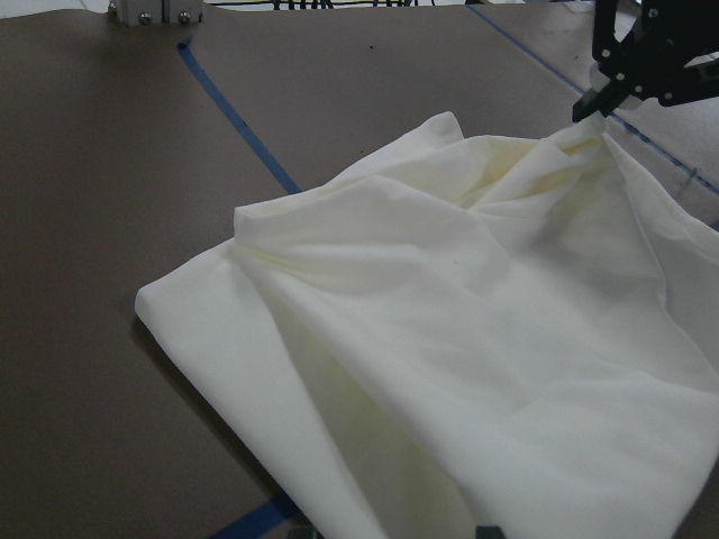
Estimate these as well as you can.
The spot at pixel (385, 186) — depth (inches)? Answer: Roughly 12 in
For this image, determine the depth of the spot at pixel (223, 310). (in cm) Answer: Roughly 27 cm
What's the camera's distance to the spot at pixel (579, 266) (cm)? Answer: Roughly 35 cm
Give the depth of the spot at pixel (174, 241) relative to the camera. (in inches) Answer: Roughly 11 in
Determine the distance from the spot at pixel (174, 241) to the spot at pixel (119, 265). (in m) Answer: Roughly 0.03 m
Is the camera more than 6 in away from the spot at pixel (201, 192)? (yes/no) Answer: Yes
